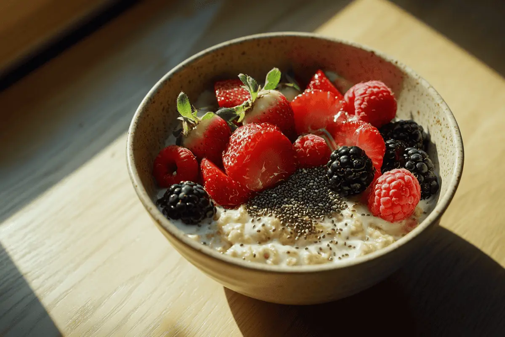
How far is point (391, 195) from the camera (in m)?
0.304
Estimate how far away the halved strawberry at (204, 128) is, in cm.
33.3
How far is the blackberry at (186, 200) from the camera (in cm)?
30.5
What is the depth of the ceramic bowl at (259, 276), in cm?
32.7
